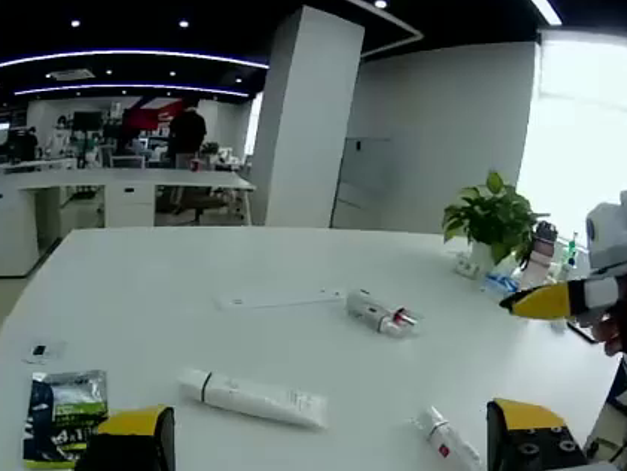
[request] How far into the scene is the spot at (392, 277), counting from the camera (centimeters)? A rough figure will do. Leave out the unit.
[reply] 86
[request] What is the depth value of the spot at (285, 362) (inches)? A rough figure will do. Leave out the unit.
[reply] 17
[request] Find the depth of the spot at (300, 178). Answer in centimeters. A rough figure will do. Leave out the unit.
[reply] 292
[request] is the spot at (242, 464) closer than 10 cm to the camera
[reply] no
